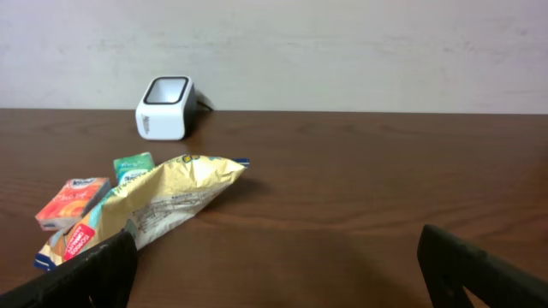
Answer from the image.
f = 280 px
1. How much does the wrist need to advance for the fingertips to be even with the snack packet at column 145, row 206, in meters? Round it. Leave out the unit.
0.16
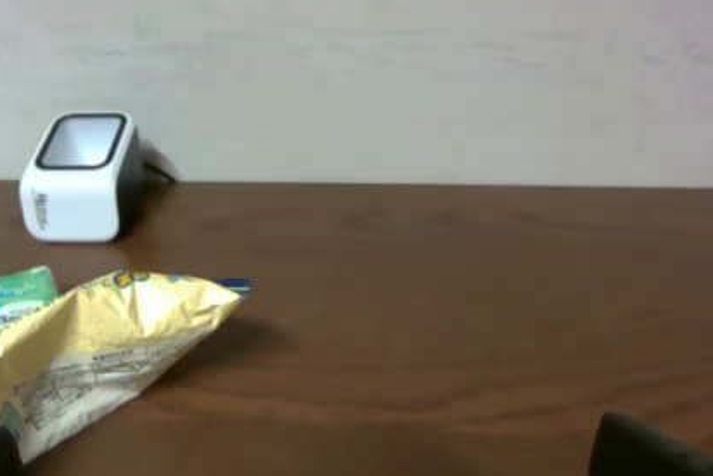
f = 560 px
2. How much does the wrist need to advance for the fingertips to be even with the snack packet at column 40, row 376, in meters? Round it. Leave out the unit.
0.16
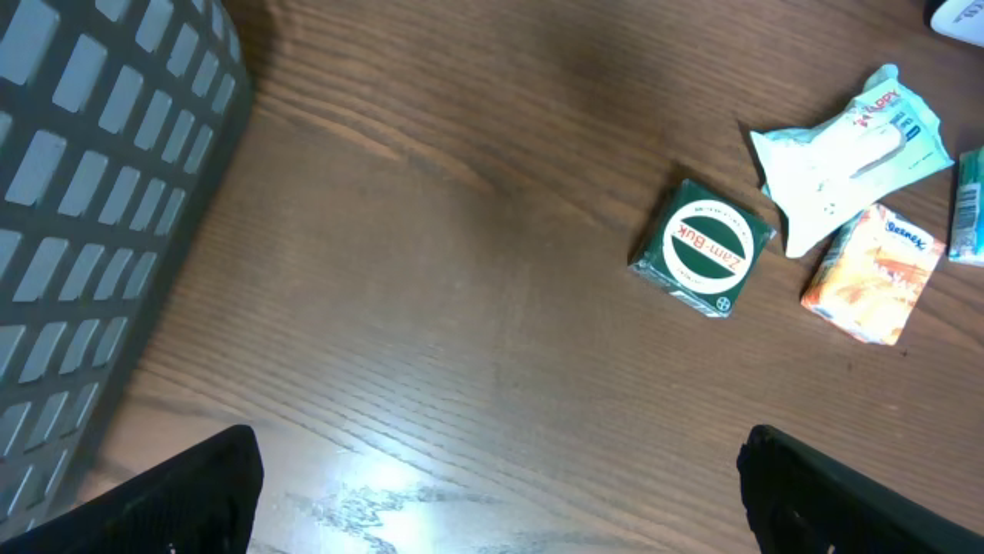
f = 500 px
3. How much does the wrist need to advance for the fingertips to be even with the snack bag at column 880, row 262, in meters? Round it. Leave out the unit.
0.20
